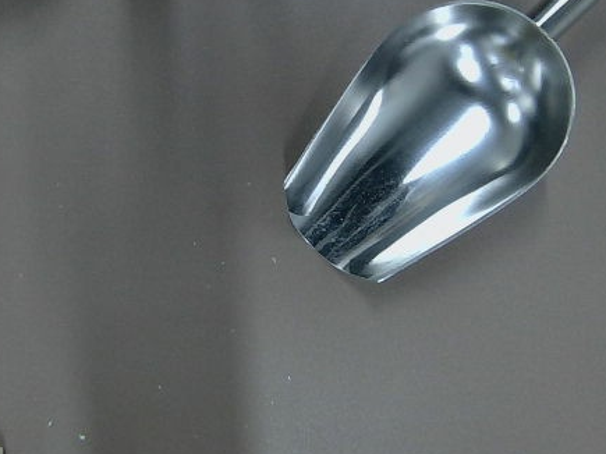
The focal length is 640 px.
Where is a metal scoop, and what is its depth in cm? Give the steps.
Location: (453, 120)
Opposite edges: (464, 1), (559, 154)
Size in the image = sqrt((559 - 464)^2 + (154 - 1)^2) = 180 px
True size: about 8.3 cm
Depth = focal length * true size / size in the image = 640 * 8.3 / 180 = 29.5 cm
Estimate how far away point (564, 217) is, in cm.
33.1
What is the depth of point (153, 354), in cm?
34.9
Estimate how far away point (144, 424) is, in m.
0.349
